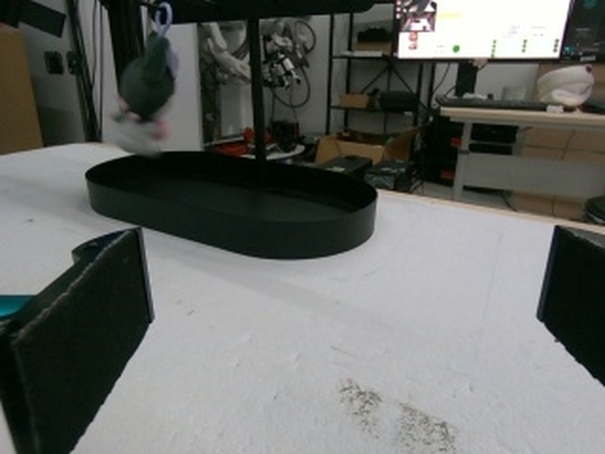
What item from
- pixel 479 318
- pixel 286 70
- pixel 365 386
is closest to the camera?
pixel 365 386

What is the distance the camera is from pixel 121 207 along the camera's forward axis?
35.5 cm

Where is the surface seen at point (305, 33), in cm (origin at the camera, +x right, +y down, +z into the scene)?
(2.2, -151.2, 319.4)

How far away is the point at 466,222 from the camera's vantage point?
0.379 m

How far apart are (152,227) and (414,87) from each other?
3097mm

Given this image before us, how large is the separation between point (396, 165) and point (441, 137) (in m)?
1.047

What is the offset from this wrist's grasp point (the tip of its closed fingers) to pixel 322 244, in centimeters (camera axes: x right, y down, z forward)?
(0.6, 0.7, 18.8)

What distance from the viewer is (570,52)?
4.802 feet

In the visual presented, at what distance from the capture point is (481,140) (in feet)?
8.055

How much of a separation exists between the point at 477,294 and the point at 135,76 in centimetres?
37.3

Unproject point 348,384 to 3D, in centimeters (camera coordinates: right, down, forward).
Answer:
(2.1, 7.1, 18.6)

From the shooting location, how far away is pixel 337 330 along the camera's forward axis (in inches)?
8.78

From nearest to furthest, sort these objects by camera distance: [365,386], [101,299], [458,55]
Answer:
[101,299]
[365,386]
[458,55]

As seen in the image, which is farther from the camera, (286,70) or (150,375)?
(286,70)

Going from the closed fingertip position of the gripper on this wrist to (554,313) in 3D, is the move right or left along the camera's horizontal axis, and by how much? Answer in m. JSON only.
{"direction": "right", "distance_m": 0.042}

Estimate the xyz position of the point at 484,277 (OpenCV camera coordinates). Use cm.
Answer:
(12.5, 3.4, 28.2)

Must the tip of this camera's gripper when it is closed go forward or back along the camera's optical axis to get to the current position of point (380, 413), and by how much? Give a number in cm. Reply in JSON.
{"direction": "forward", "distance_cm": 5.9}

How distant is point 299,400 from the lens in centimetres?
17.7

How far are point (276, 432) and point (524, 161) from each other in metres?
1.808

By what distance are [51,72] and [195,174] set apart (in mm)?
2078

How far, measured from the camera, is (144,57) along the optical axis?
1.331 ft

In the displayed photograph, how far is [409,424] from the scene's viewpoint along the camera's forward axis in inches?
6.53

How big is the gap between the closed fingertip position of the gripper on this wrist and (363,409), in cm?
9.5

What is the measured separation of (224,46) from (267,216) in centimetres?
264.5

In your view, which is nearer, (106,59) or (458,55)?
(106,59)

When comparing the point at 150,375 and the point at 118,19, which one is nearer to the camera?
the point at 150,375

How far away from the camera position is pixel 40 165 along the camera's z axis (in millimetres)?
547
